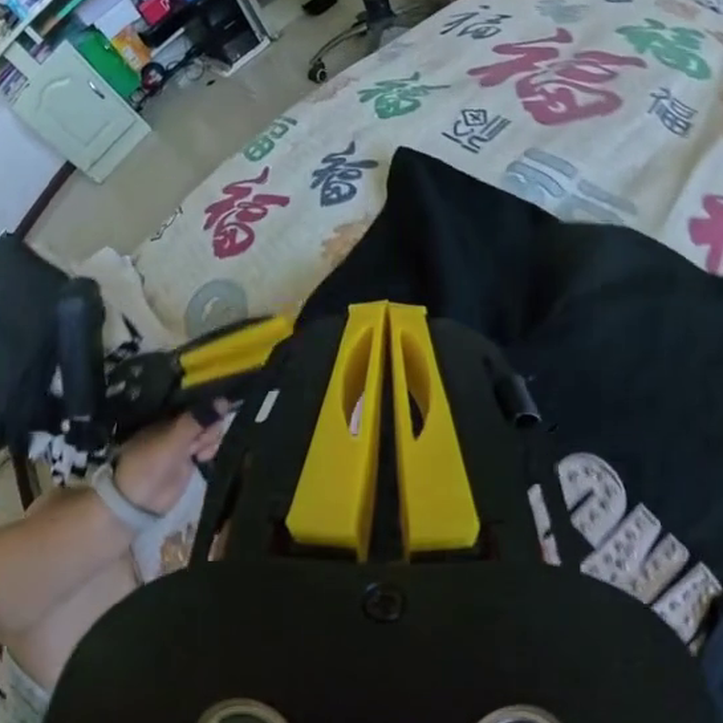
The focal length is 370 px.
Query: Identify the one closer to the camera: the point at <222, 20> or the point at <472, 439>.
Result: point at <472, 439>
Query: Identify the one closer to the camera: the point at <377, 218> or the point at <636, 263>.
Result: point at <636, 263>
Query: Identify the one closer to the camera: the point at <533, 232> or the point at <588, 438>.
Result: point at <588, 438>
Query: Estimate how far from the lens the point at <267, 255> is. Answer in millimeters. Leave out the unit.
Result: 382
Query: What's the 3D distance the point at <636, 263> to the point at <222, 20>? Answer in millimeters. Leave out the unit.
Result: 2018
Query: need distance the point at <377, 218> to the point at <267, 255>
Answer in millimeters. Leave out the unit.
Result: 126
